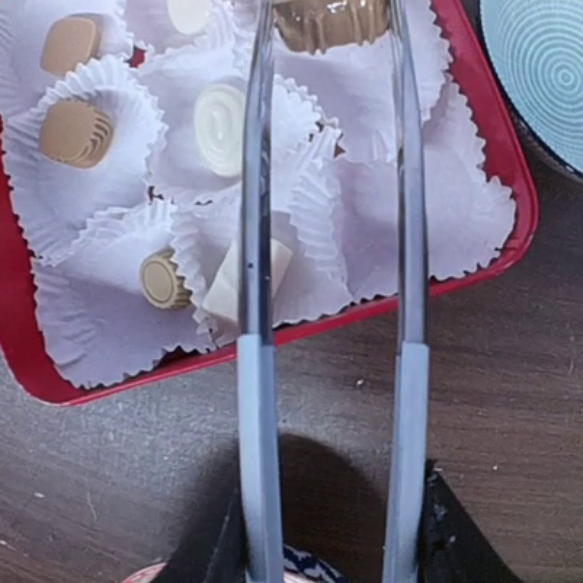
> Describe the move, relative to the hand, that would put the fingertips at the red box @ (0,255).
left by 12.5cm, up by 1.5cm and forward by 7.9cm
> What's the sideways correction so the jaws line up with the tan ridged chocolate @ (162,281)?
left by 6.5cm
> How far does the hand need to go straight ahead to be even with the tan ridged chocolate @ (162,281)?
about 9.7cm
